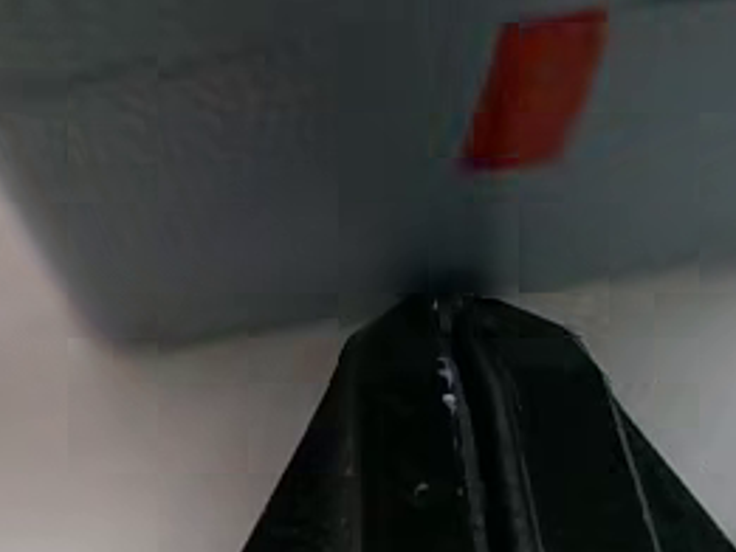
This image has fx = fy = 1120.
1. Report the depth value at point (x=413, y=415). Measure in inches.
3.0
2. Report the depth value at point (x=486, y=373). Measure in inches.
3.2
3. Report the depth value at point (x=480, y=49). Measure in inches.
2.7
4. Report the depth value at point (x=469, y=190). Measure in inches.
3.1
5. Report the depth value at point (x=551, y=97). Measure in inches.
2.9
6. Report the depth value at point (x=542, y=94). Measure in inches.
2.8
